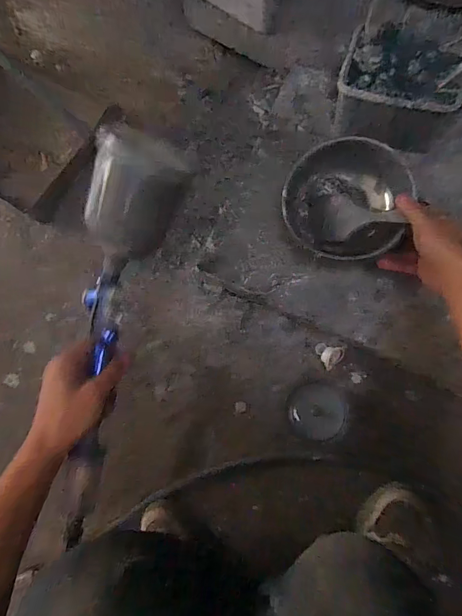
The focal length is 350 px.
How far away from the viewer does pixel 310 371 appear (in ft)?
1.975

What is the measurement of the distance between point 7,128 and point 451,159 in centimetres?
79.5

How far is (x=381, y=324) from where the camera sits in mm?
533

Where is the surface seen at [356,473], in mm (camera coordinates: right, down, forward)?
(194, 255, 546)

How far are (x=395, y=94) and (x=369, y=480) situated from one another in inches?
21.28

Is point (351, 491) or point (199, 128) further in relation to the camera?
point (199, 128)

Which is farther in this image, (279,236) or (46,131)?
(46,131)

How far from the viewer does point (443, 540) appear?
0.456m

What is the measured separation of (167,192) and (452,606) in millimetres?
714

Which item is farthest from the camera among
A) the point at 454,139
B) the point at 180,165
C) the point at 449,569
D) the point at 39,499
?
the point at 180,165

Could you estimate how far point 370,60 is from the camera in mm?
460

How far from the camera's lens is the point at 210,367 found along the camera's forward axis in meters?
0.646

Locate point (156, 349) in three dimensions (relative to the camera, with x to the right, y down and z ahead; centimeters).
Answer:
(-13.9, 7.6, 65.8)

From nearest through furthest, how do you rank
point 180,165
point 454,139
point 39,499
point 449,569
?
point 39,499, point 449,569, point 454,139, point 180,165

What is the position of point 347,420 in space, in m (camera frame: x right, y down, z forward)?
(0.189, 0.182, 0.571)

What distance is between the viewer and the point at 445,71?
0.440 m

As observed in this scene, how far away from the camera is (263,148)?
0.579 meters

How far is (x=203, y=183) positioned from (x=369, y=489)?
0.574 meters

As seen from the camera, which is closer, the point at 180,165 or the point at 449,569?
the point at 449,569

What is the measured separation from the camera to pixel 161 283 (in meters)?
0.654

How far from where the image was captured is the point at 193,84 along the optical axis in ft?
2.213

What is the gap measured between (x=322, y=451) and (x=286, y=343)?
18.3cm

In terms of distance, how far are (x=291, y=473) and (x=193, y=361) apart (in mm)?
252
